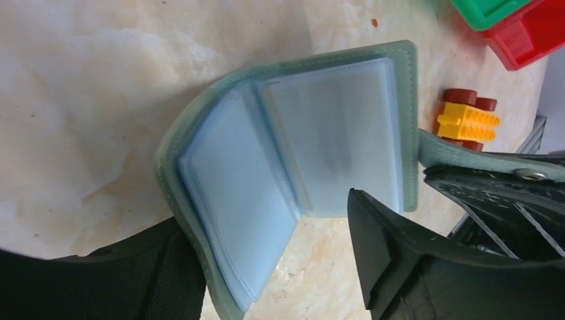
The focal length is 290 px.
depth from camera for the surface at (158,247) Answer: 3.3 inches
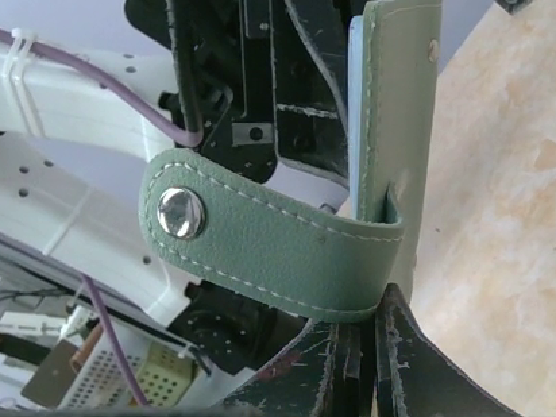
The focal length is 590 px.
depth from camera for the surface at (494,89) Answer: 21.4 inches
